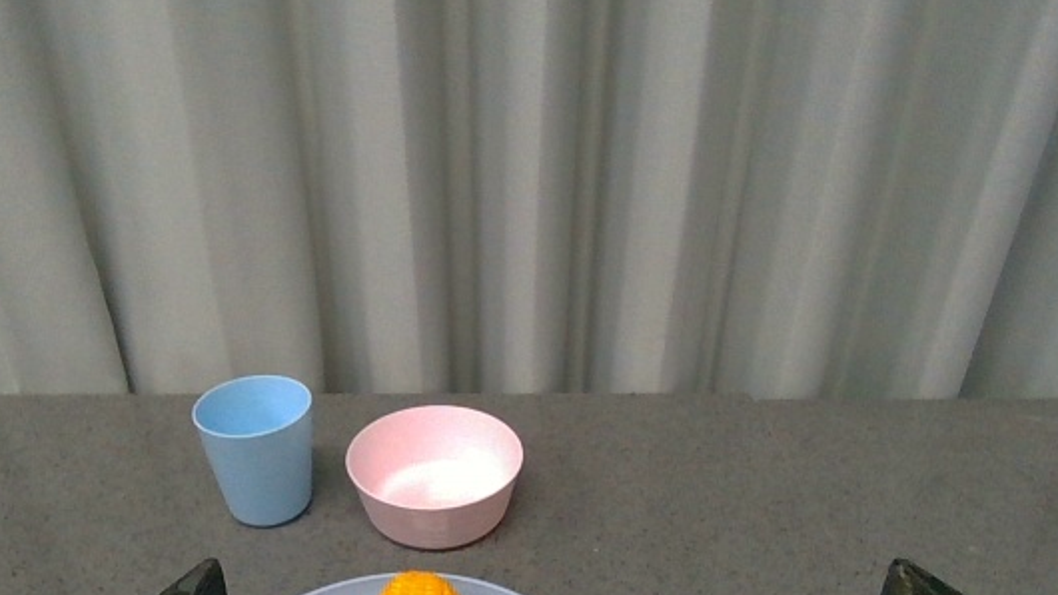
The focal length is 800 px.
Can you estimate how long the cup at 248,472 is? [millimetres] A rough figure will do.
Around 103 mm.
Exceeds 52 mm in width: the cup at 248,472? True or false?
True.
